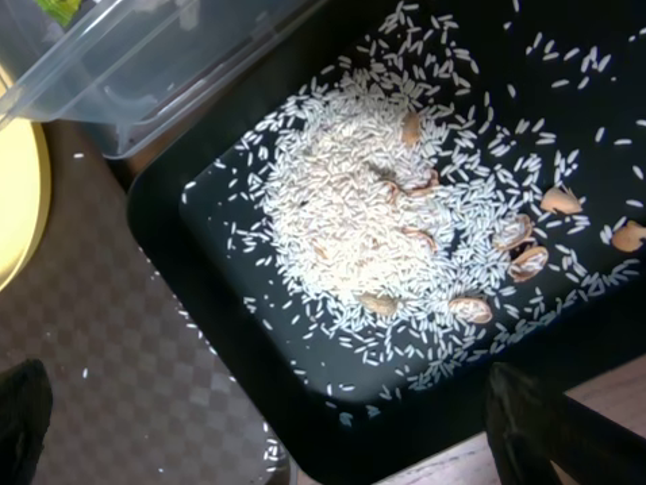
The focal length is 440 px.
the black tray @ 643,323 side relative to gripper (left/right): right
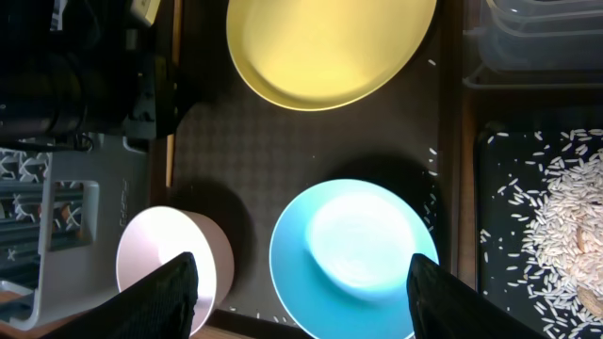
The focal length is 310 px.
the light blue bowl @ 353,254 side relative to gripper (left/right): right
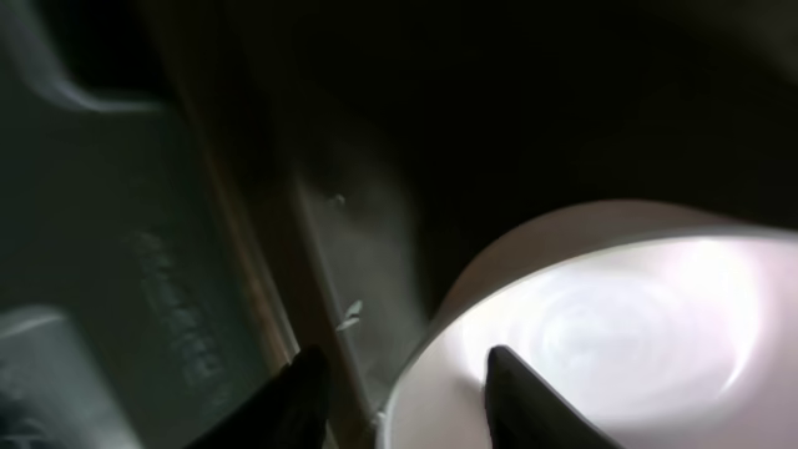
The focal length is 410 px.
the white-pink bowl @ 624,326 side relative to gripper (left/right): right
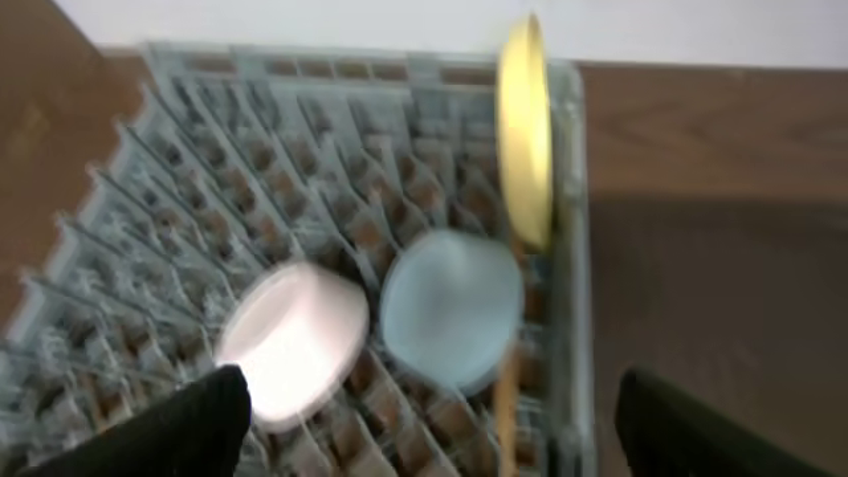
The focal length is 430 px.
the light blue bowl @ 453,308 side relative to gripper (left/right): right
